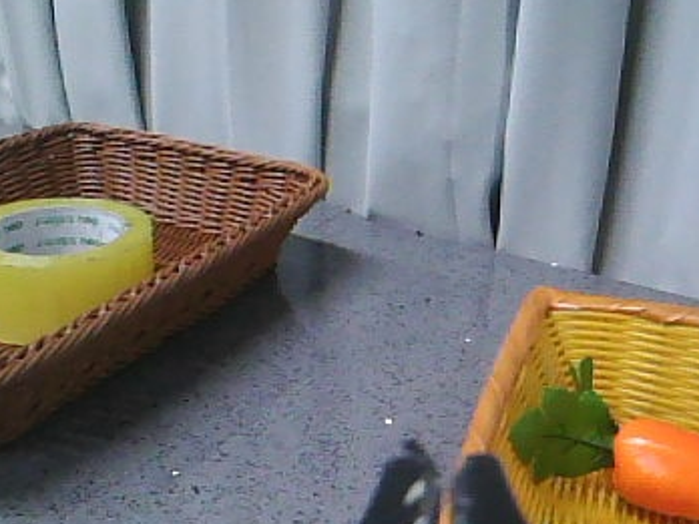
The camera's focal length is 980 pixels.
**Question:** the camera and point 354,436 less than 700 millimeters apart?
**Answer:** Yes

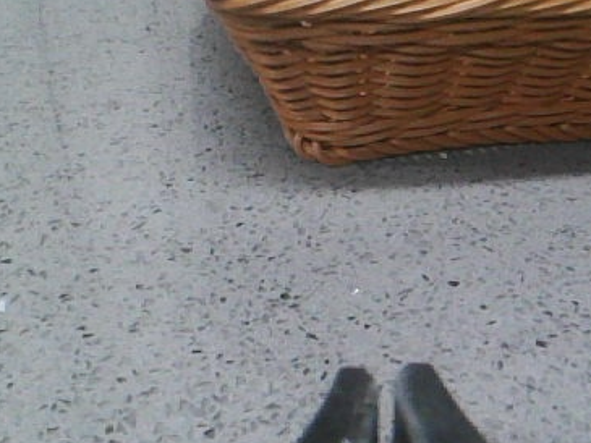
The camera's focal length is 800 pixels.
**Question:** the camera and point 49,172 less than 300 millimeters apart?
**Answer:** Yes

